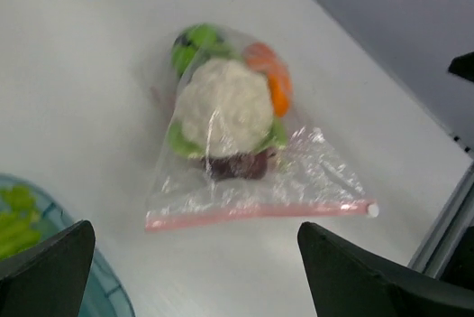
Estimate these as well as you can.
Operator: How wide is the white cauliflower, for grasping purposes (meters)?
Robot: 0.104 metres
